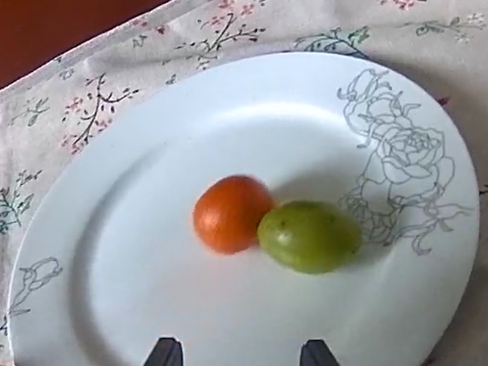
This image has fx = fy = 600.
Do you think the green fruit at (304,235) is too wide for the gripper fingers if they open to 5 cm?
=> No.
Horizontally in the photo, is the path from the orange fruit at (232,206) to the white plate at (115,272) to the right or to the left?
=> Left.
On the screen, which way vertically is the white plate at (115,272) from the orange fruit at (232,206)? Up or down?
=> Down.
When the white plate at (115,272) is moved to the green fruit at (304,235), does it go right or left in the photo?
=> Right.
